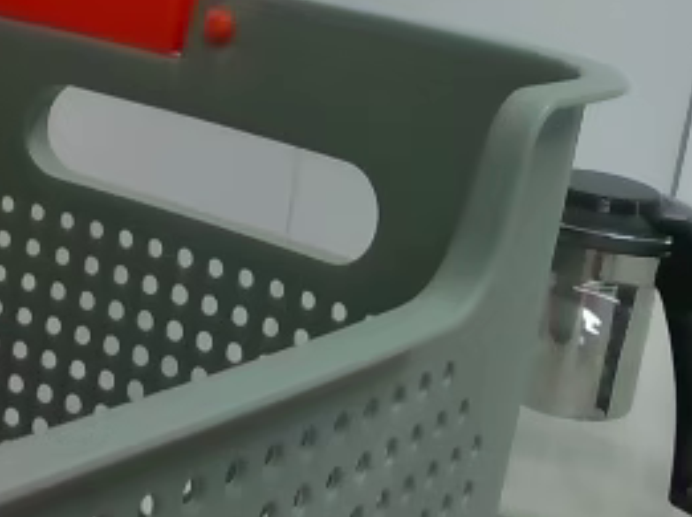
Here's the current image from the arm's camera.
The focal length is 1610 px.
Range to the point at [428, 486]? A rough figure will do. -> The point at [428, 486] is at a depth of 310 mm.
Of the point at [685, 229] and the point at [178, 290], which is a longer way from the camera? -> Between the point at [685, 229] and the point at [178, 290], the one lying at greater depth is the point at [685, 229].
When you look at this picture and think about how far things are from the camera, which would you say is nearer, the point at [372, 359] or the point at [314, 255]? -> For the point at [372, 359] versus the point at [314, 255], closer to the camera is the point at [372, 359].
please estimate depth for the point at [566, 473]
A rough figure will do. -> The picture puts the point at [566, 473] at a depth of 588 mm.
